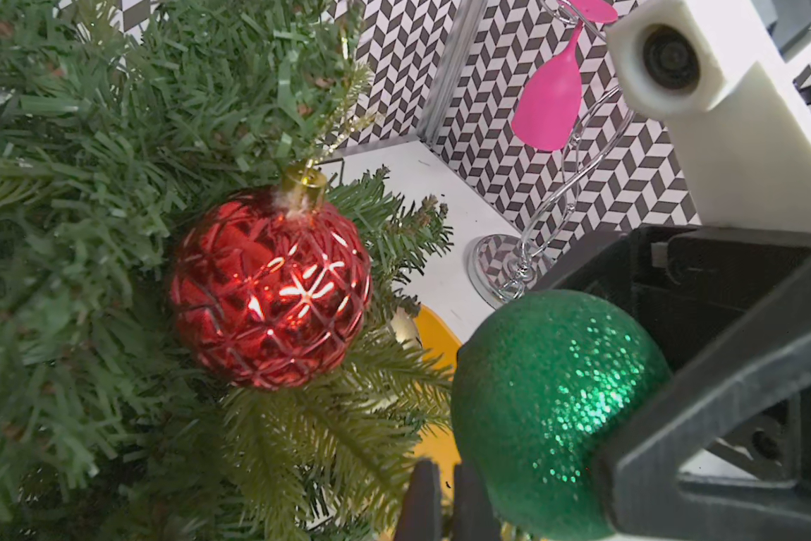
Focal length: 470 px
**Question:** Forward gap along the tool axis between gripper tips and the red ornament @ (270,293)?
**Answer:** 30 mm.

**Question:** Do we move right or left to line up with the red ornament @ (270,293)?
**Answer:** Left.

